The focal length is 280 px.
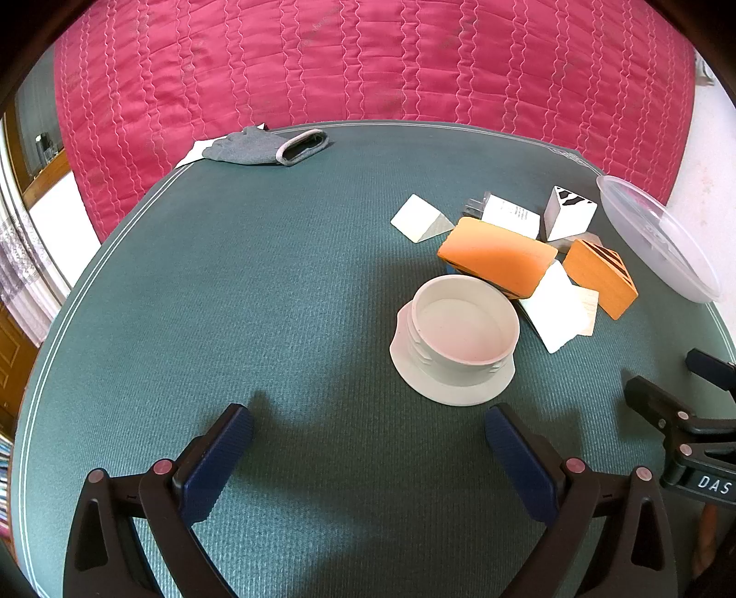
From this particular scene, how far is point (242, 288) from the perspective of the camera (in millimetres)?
160

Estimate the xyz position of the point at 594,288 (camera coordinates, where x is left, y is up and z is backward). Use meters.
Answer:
(-0.154, 0.024, -0.149)

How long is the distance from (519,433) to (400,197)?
7.99 inches

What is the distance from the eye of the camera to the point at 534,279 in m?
0.11

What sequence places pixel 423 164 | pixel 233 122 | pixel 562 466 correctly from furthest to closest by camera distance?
1. pixel 233 122
2. pixel 423 164
3. pixel 562 466

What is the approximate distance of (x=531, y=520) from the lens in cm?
8.1

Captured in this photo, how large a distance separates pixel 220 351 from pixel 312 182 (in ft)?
0.61

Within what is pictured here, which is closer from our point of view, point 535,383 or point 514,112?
point 535,383

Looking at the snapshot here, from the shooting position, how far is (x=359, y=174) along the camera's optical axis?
0.25 m

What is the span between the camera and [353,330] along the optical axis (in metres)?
0.14

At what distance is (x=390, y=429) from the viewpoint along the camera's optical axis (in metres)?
0.11

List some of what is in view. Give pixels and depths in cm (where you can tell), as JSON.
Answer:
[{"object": "grey glove", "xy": [272, 147], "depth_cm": 28.2}, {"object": "cream round lid", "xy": [456, 341], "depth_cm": 11.6}, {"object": "green table mat", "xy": [230, 285], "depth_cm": 16.2}, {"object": "red quilted cover", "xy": [368, 60]}, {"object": "white charger", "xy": [511, 214], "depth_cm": 17.1}]

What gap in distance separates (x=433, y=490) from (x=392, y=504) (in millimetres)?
17

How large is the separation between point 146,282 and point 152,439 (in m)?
0.13

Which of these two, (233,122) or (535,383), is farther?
(233,122)

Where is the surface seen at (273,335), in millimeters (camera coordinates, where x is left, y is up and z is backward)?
(49, -6, -139)

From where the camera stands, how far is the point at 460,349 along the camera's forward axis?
0.372ft

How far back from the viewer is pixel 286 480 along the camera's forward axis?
0.10 meters
